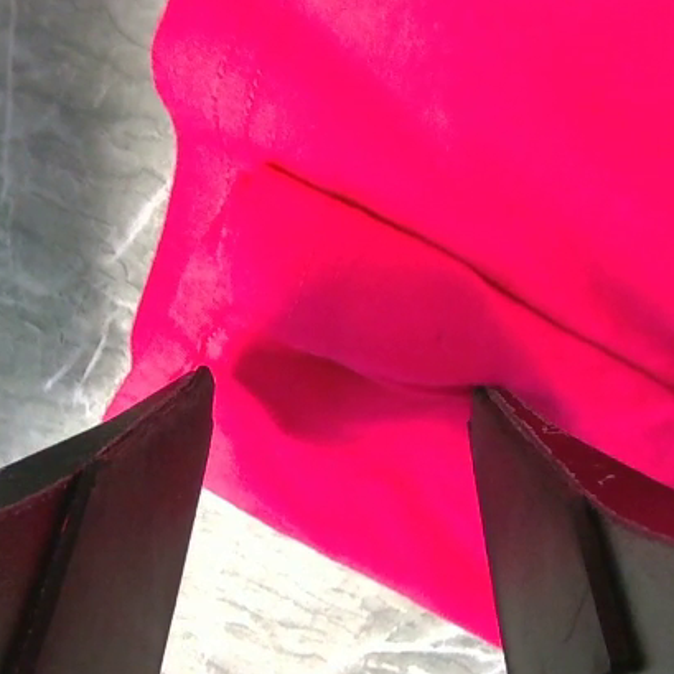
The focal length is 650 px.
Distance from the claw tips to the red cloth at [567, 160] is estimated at 7.0 cm.
